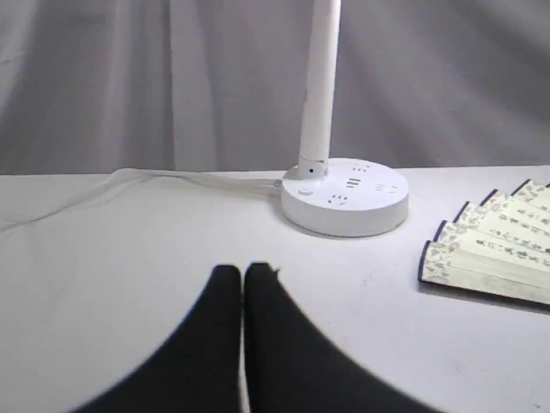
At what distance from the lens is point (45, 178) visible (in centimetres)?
69.4

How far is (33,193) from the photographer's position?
65.0cm

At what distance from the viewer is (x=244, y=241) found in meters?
0.55

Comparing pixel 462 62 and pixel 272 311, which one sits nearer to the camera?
pixel 272 311

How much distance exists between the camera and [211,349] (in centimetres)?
8.0

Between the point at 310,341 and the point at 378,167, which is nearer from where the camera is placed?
the point at 310,341

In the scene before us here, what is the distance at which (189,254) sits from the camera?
0.53 metres

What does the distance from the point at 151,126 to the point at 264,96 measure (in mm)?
325

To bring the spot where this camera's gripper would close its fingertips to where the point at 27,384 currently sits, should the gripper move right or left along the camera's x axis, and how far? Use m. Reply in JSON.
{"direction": "left", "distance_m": 0.173}

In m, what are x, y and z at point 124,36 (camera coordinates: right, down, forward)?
(-0.393, -0.444, 1.309)

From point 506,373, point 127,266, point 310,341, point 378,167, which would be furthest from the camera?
point 378,167

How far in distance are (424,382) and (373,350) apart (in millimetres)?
42

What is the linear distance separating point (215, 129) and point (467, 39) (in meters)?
0.70

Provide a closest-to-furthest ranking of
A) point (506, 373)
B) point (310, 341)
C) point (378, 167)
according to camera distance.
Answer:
point (310, 341), point (506, 373), point (378, 167)

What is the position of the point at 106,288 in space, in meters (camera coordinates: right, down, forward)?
(-0.157, 0.076, 0.476)

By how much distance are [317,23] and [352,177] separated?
0.18m

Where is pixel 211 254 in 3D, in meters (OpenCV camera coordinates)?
(-0.064, 0.049, 0.525)

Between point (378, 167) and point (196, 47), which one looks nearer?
point (378, 167)

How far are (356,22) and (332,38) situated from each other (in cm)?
88.0

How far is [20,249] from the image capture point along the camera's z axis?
533 millimetres

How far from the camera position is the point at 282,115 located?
1399 millimetres

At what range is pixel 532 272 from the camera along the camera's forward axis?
1.630 ft

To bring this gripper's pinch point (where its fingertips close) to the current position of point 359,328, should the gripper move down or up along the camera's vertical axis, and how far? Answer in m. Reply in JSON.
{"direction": "down", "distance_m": 0.076}

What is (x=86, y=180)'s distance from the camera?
0.69 meters

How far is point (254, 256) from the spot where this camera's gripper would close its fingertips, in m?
0.40

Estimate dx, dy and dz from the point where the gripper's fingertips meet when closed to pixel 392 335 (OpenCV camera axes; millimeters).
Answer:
(100, 79, 302)

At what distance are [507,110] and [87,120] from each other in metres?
1.16
